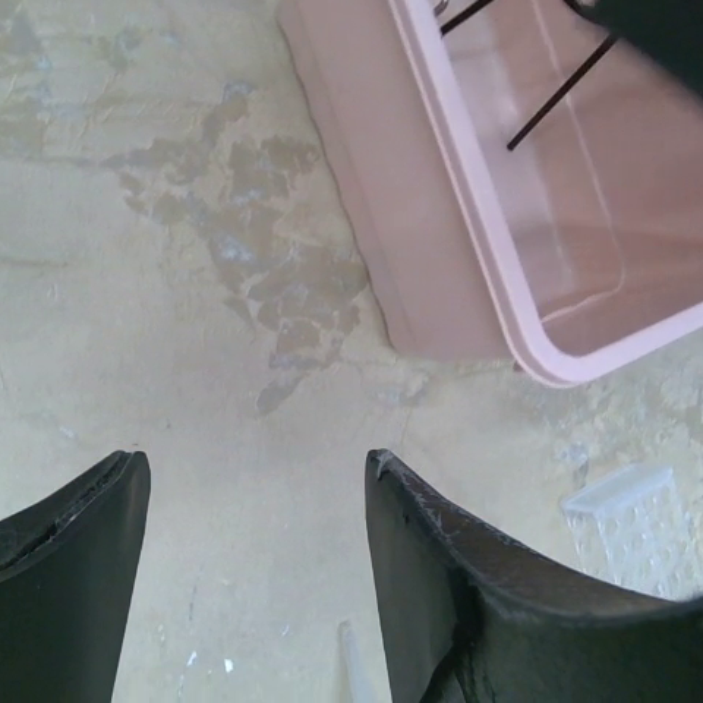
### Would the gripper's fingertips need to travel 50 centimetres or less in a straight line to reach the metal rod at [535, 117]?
Yes

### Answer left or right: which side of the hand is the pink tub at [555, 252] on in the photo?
Right

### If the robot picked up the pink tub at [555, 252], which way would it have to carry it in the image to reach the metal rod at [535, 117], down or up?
Up

